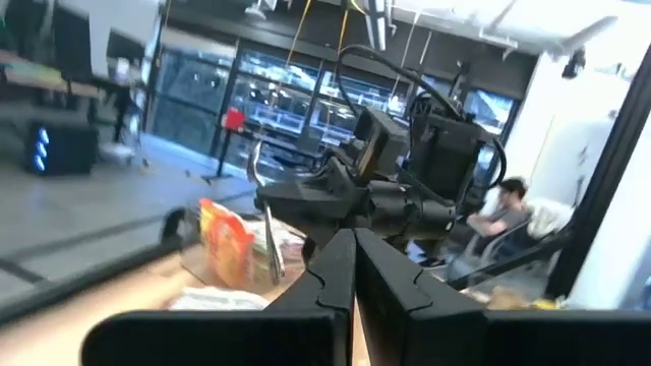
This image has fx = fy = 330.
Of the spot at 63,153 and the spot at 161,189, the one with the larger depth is the spot at 161,189.
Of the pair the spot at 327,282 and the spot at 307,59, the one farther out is the spot at 307,59.
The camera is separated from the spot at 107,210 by 2.65 m.
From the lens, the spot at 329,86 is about 4.42 m away.
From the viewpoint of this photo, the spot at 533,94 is 4.07 m away.
